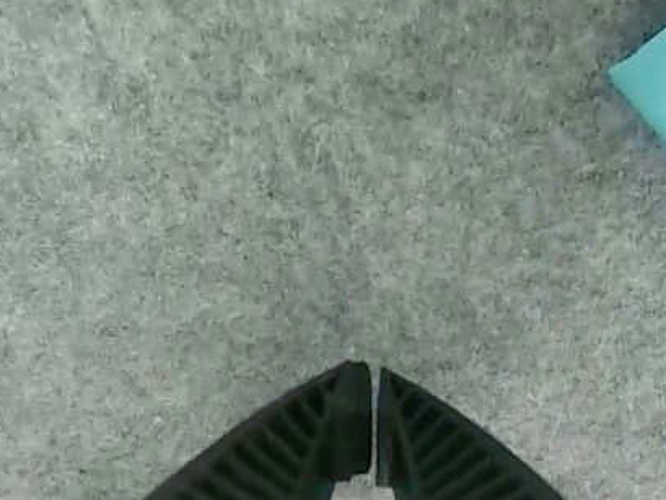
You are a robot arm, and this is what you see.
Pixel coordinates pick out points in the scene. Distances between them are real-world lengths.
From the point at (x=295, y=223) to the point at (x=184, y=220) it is 35 mm.
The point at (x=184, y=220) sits 239 mm from the camera.
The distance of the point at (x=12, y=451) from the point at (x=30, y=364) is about 34 mm.
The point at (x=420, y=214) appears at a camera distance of 233 mm.
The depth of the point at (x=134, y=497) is 264 mm.
